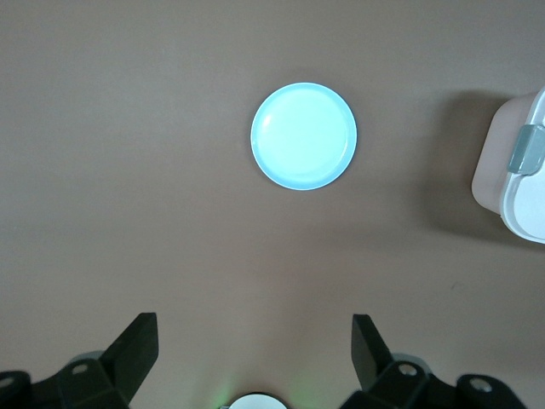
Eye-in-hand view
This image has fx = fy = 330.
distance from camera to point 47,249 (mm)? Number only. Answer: 665
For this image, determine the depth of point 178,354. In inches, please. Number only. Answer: 27.5
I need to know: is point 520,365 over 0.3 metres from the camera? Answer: Yep
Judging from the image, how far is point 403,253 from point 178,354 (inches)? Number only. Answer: 20.0
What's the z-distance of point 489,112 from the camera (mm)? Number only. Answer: 573
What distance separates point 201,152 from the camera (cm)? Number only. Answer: 61.2
